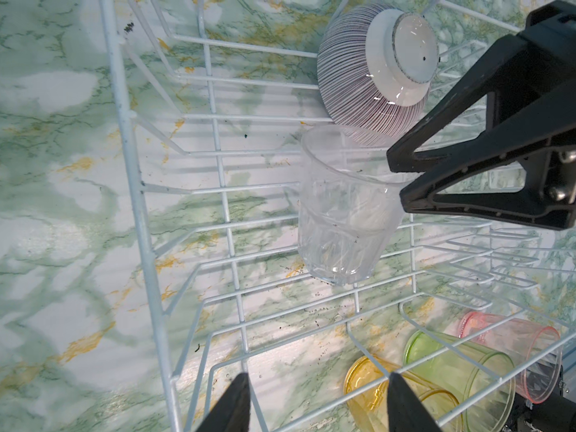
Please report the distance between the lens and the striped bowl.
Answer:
208 millimetres
